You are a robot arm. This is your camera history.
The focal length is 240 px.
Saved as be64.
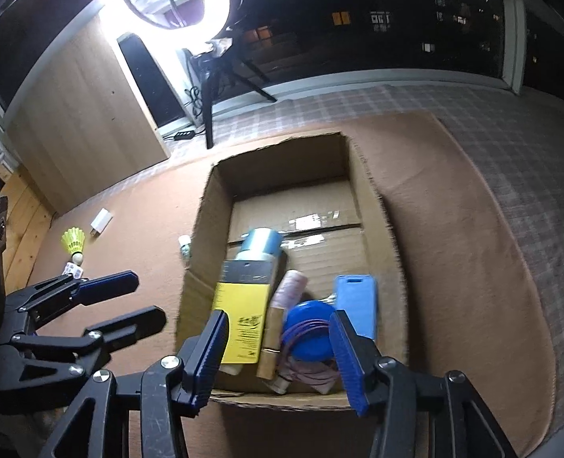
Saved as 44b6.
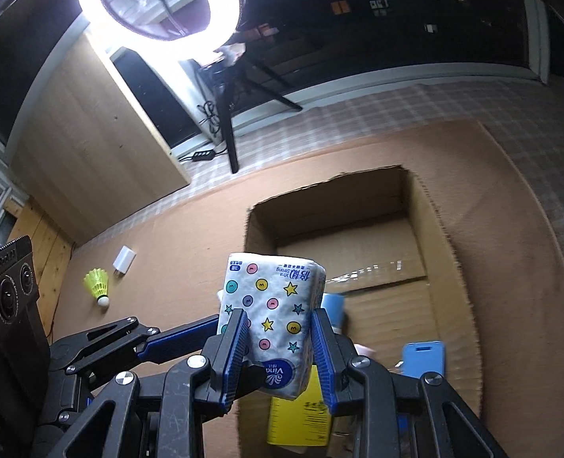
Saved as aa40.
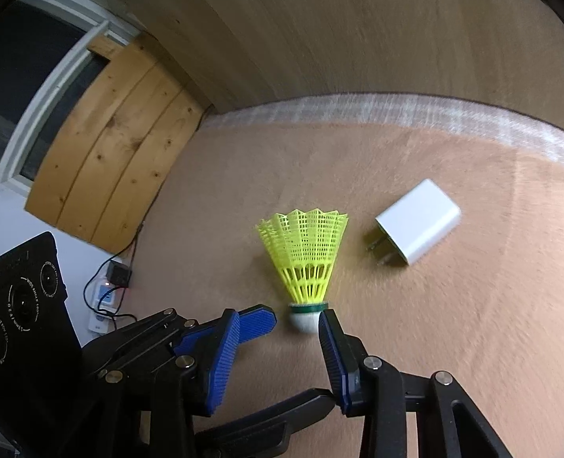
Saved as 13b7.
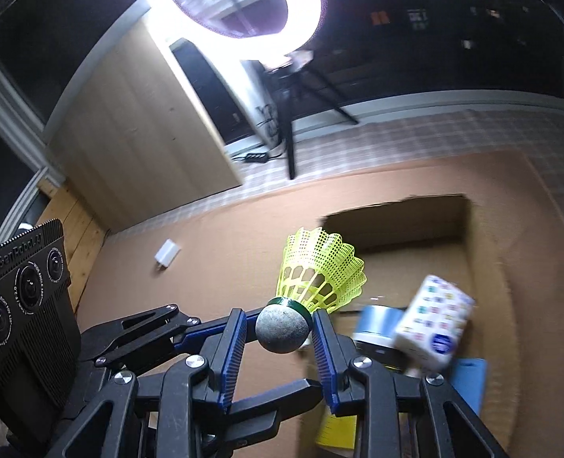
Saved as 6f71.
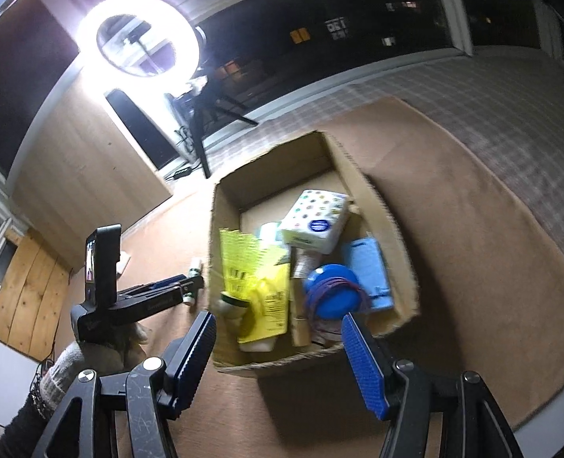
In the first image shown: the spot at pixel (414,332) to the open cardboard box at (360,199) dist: 14 cm.
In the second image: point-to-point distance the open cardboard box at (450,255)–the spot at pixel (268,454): 22 cm.
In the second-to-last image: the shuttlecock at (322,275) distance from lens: 14 cm.
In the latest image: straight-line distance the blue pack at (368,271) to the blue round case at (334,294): 4 cm.
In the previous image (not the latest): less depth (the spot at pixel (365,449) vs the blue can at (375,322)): The spot at pixel (365,449).
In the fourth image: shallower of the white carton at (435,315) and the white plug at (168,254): The white carton.
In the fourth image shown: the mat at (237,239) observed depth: 39 cm.
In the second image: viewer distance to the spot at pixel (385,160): 30 cm.
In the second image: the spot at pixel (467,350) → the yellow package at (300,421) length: 14 cm.
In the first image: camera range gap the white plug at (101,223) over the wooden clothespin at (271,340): 24 cm.
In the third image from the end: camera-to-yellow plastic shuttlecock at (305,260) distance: 15 cm.
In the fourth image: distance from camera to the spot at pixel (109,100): 38 cm.
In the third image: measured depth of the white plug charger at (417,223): 13 cm.
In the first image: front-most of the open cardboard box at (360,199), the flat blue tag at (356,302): The flat blue tag.
